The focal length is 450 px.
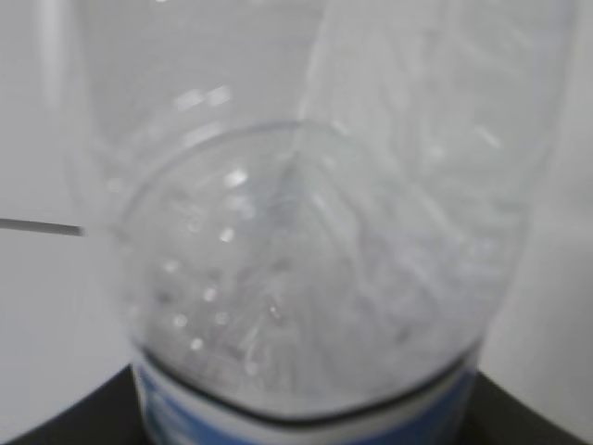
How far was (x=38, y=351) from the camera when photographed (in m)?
0.378

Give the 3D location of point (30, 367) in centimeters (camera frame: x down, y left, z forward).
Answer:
(13.2, 22.0, 37.9)

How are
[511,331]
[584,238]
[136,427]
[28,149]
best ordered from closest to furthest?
[136,427] → [584,238] → [511,331] → [28,149]

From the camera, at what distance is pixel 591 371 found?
0.714 ft

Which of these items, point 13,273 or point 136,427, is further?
point 13,273

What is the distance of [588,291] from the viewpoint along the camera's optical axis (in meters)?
0.224

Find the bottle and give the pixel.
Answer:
(306, 260)

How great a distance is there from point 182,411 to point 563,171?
243 mm

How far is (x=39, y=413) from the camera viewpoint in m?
0.386

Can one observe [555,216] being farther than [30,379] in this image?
No

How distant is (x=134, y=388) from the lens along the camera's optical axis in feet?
0.260

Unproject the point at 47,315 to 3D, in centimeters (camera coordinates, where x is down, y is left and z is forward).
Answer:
(8.8, 20.3, 37.5)

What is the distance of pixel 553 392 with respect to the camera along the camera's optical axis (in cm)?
23.7

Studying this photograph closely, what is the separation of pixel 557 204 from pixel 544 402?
0.346ft

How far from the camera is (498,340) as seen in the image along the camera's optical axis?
282 mm

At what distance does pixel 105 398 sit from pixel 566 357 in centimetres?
23.4

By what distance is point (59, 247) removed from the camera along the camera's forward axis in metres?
0.368
